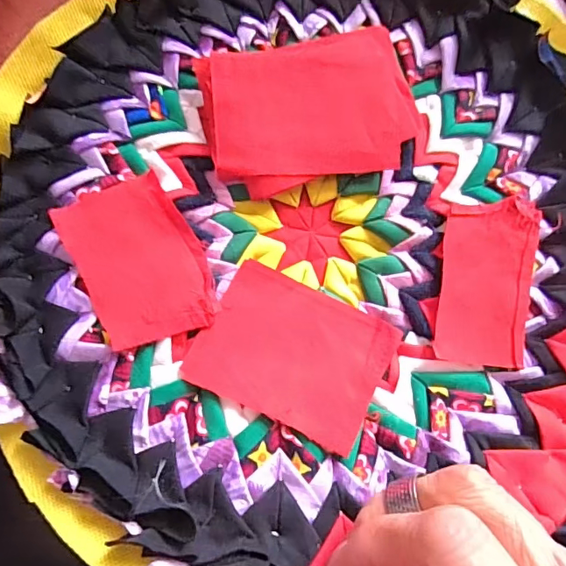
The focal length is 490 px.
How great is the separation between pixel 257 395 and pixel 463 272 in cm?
9.9

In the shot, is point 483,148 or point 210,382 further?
point 483,148

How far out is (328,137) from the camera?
0.208m

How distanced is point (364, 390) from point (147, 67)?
6.58 inches

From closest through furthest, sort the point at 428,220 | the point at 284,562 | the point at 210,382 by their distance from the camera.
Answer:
the point at 284,562
the point at 210,382
the point at 428,220

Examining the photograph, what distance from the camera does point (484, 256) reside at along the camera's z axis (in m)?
0.206

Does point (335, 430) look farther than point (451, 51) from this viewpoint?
No

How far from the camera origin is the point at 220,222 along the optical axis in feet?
0.687

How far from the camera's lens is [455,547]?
0.389 feet

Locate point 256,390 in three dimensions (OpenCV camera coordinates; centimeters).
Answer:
(-1.0, 4.1, 18.8)

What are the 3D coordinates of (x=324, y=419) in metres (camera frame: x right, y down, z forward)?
(0.016, 0.052, 0.187)

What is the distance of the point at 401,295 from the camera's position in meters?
0.208

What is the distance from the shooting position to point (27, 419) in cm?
18.9

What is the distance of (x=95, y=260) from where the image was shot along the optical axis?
200mm

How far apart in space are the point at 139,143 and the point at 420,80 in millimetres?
127

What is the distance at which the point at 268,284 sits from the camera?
7.96 inches

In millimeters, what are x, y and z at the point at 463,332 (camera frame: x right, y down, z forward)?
(75, 21, 203)

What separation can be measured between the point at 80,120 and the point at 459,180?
0.546 ft

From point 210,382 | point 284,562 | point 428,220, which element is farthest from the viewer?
point 428,220

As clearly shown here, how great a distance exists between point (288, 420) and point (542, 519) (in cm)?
10.7

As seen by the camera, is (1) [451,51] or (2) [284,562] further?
(1) [451,51]

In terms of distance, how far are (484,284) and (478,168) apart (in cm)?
5.2

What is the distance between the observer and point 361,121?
0.680 feet
